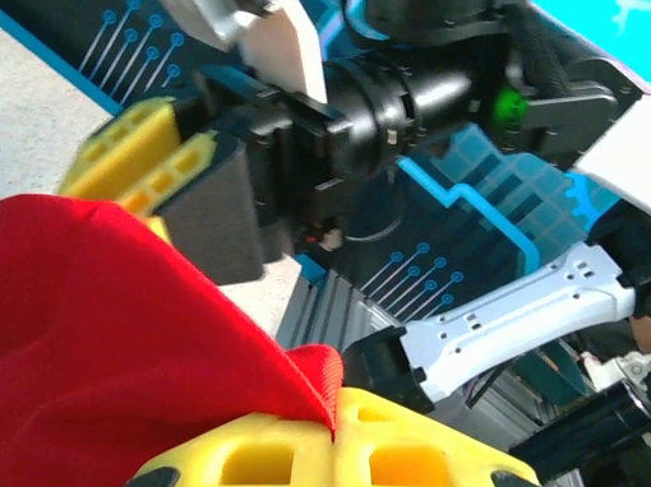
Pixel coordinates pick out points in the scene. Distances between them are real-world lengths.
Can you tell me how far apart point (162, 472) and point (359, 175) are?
7.00 inches

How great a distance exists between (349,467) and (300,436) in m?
0.010

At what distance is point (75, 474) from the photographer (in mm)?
100

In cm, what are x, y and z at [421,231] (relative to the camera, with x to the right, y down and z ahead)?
(14.6, -1.9, 75.2)

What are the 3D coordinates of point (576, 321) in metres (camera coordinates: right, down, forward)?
(0.213, 0.067, 0.420)

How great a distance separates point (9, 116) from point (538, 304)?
1.912 ft

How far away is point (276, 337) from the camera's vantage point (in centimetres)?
60.3

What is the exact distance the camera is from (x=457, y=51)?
242 millimetres

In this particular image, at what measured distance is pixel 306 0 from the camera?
2.067 ft

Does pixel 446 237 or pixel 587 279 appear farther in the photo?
pixel 446 237

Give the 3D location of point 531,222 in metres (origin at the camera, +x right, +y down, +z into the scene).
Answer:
(0.301, -0.031, 0.721)

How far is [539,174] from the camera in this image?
2.259 ft

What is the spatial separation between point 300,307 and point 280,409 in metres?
0.610

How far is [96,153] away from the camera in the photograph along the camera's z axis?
0.670ft

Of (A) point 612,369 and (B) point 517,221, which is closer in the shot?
(B) point 517,221

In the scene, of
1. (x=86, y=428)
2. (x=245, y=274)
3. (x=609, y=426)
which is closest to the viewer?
(x=86, y=428)

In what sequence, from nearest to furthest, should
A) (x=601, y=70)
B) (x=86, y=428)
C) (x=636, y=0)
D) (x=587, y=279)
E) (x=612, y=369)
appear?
(x=86, y=428)
(x=601, y=70)
(x=587, y=279)
(x=636, y=0)
(x=612, y=369)

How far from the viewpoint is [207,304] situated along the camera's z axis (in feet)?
0.296

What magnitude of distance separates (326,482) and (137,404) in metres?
0.050

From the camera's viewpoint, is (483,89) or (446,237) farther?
(446,237)

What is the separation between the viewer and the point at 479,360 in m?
0.433

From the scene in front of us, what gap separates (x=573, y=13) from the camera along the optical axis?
1.936 ft

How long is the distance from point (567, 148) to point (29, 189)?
49.1cm
